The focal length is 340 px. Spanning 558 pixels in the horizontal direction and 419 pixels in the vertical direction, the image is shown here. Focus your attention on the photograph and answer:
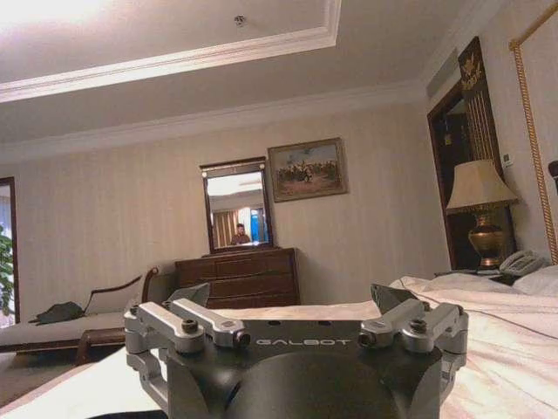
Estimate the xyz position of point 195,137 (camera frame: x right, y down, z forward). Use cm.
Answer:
(-86.7, -80.6, 372.4)

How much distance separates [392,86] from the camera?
3.569m

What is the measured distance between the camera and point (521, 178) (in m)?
2.102

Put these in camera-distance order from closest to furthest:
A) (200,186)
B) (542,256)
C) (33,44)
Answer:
(542,256) → (33,44) → (200,186)

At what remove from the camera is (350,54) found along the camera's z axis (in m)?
2.894

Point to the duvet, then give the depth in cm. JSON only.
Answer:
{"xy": [514, 349], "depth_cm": 59.4}

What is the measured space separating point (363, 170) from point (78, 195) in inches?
122.85

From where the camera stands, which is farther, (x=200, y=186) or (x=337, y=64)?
(x=200, y=186)

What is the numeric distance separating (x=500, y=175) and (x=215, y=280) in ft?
7.909

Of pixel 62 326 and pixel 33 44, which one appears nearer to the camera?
pixel 33 44

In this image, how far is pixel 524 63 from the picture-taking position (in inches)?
77.46

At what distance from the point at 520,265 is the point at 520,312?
138.8cm

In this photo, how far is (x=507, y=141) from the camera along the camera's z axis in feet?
7.224

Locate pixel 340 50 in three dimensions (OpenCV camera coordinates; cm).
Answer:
(54.1, -133.5, 281.4)

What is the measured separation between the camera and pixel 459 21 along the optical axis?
100.75 inches

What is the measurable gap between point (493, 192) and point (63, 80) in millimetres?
3382

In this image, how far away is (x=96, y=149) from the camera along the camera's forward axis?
3810mm

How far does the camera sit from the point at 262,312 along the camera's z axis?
5.091 feet
